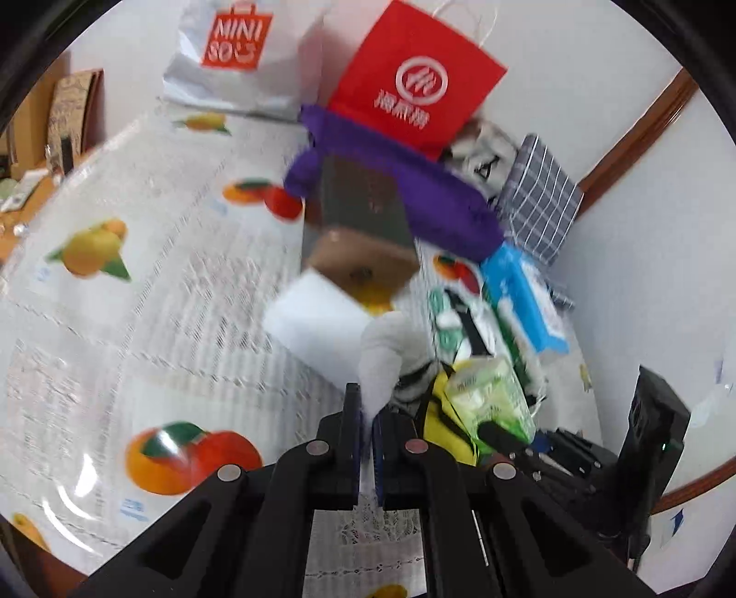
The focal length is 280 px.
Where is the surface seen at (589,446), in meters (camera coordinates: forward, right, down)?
(0.176, 0.206, 0.116)

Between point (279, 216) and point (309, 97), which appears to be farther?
point (309, 97)

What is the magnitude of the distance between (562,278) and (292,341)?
82.1cm

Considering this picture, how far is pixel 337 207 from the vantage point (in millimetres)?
192

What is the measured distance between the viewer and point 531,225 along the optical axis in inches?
19.59

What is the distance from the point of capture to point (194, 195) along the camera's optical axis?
209mm

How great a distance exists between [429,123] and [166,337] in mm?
491

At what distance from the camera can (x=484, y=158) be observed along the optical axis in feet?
1.497

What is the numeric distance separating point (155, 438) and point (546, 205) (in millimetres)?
697

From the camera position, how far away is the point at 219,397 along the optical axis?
0.149 metres

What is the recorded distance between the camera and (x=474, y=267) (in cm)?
37.9

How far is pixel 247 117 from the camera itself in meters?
0.308

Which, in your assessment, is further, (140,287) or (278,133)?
(278,133)

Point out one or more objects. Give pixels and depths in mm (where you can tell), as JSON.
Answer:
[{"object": "green pack", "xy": [492, 400], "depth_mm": 191}, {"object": "yellow pouch", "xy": [442, 413]}, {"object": "white fluffy cloth", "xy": [381, 359]}]

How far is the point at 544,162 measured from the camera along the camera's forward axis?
0.416m

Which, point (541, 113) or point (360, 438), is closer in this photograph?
point (360, 438)

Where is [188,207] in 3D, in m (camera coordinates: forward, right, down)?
(0.200, -0.154, -0.098)

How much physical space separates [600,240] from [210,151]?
2.968 feet
